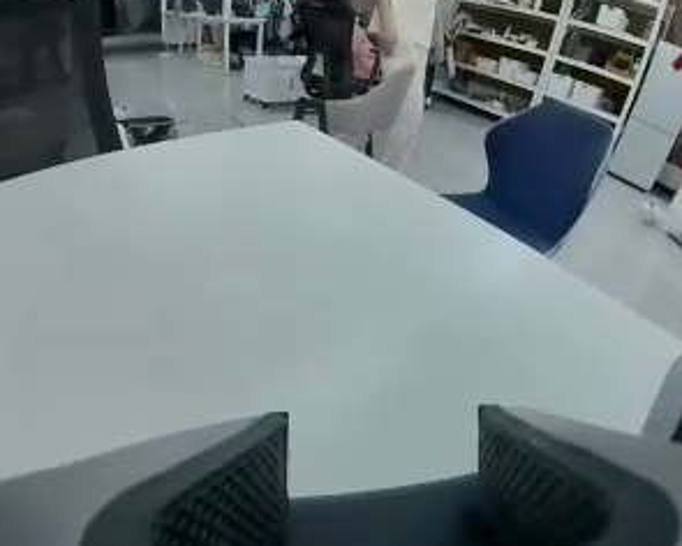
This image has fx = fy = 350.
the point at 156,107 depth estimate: 2838 millimeters.
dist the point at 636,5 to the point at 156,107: 4810 millimeters.
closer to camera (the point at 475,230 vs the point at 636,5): The point at 475,230.
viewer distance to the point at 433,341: 226 millimeters.
